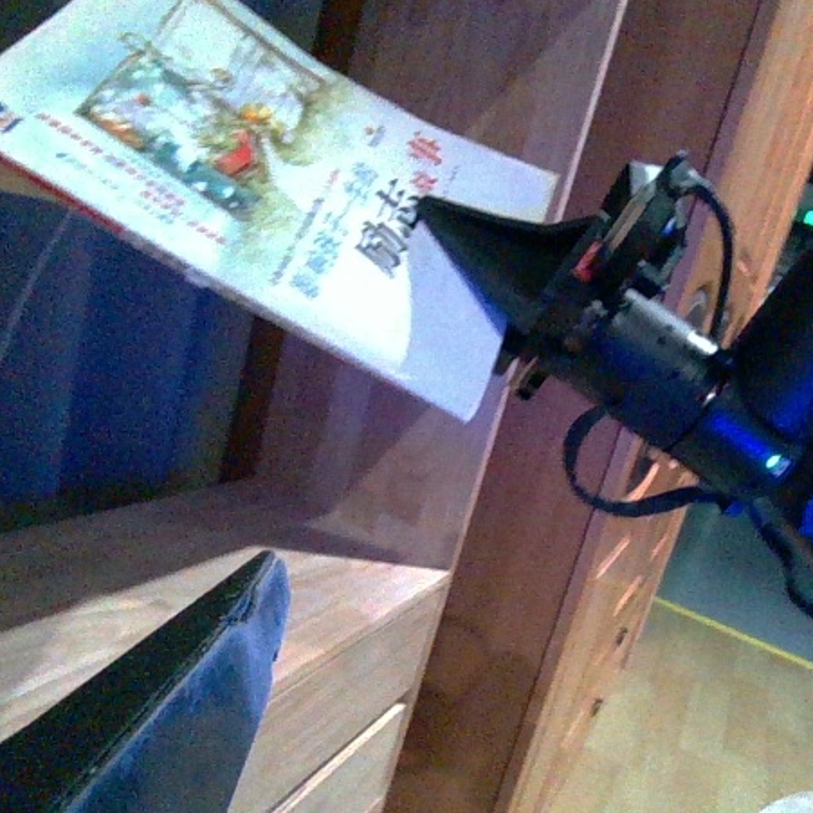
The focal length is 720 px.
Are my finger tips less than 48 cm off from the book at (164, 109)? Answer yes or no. Yes
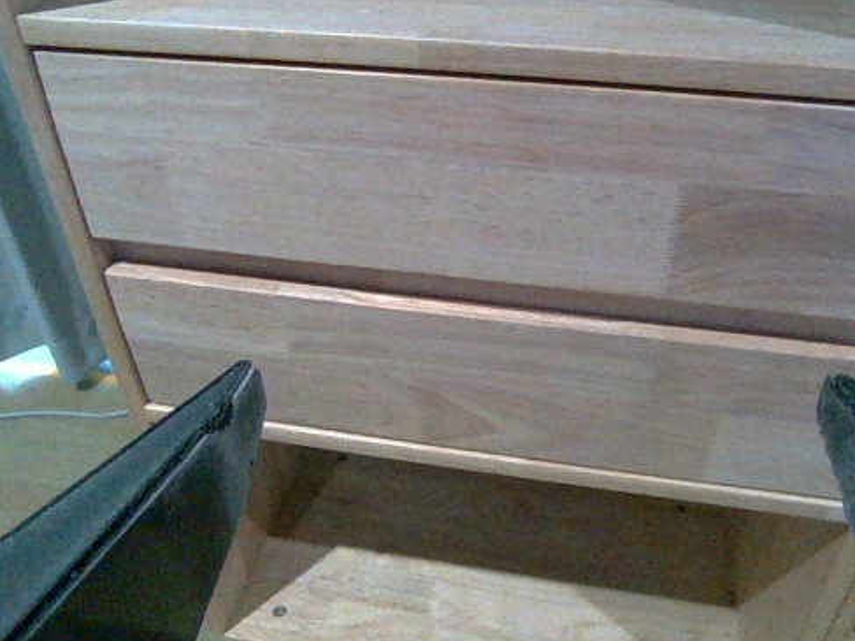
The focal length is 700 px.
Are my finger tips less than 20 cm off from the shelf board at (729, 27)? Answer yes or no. No
